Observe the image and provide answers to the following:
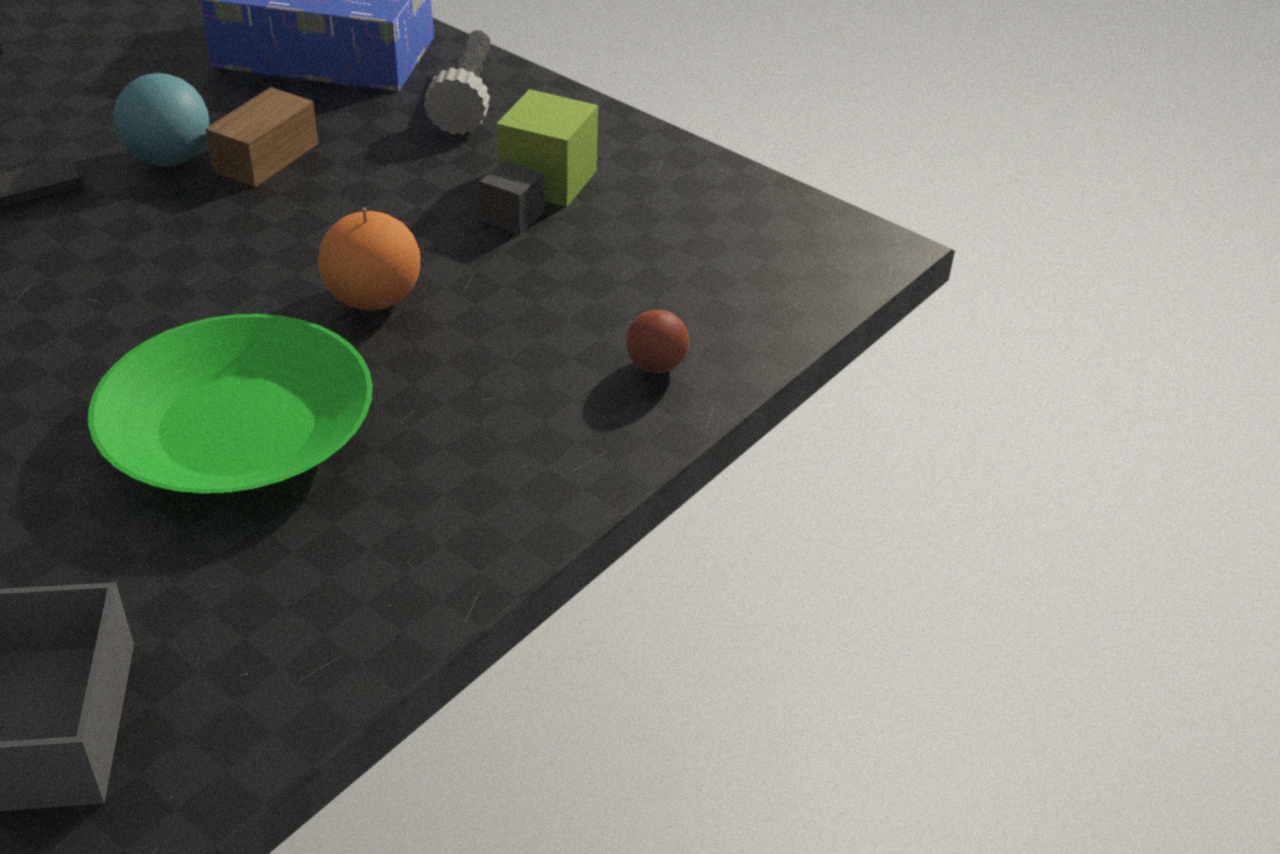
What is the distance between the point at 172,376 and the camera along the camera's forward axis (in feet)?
2.921

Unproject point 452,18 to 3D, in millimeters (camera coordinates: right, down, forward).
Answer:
(-374, -814, 2907)

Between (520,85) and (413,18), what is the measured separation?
0.335ft

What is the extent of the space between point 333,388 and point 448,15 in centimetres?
219.1

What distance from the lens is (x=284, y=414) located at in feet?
2.877

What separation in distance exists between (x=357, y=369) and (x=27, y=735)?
287 millimetres

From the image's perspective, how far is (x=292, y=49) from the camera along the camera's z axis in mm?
1178

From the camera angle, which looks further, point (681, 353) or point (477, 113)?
point (477, 113)

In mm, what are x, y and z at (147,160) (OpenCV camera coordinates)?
(-359, -194, 1063)

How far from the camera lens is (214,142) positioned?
1.064 meters

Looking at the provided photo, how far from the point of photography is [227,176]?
1.079m

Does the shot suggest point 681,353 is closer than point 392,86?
Yes

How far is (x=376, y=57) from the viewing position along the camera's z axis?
1168 millimetres

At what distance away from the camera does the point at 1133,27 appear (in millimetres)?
2991

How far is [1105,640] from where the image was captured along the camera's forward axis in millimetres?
1744

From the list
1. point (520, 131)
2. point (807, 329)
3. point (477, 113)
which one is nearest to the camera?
point (807, 329)

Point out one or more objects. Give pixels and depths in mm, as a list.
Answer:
- cube (551,142): 1037 mm
- ball (161,120): 1041 mm

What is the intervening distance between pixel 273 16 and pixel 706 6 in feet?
6.408
